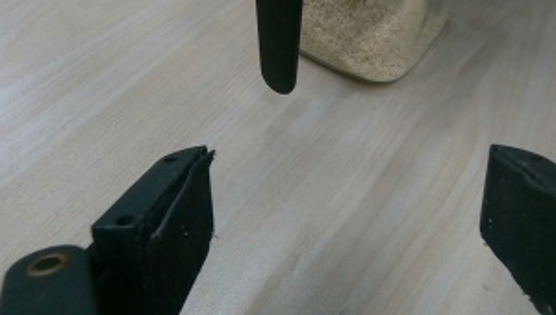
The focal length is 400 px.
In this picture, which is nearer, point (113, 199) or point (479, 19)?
point (113, 199)

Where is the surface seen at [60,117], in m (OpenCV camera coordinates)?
(-0.095, -0.018, 0.185)

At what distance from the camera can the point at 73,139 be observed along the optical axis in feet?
0.585

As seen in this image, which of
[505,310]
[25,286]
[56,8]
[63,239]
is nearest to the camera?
[25,286]

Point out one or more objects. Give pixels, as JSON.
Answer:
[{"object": "clear container", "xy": [379, 21]}]

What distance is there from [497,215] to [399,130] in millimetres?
86

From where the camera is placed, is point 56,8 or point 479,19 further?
point 56,8

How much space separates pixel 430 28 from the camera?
18.2cm

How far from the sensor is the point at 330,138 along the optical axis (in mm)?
169

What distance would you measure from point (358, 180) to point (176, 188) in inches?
3.56

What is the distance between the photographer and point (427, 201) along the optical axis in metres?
0.150

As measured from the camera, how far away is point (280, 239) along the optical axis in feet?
0.486

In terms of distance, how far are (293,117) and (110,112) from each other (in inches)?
3.20

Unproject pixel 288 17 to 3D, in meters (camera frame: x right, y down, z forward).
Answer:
(0.004, -0.045, 0.128)

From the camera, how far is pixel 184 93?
18.7cm

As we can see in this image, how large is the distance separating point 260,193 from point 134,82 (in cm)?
8.5

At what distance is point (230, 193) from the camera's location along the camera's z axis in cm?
15.9

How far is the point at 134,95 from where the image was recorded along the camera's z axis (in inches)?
7.44
